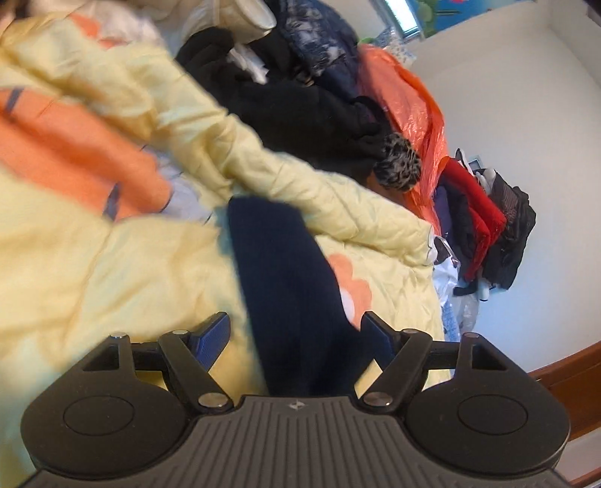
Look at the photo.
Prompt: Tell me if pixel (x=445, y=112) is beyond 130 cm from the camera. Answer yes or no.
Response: yes

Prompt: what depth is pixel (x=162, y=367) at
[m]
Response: 0.081 m

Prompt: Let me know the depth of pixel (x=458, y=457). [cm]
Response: 3.6 cm

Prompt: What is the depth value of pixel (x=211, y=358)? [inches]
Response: 4.1 in

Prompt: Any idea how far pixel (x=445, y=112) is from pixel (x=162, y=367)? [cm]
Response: 262.0 cm

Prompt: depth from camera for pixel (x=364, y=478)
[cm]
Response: 3.6 cm

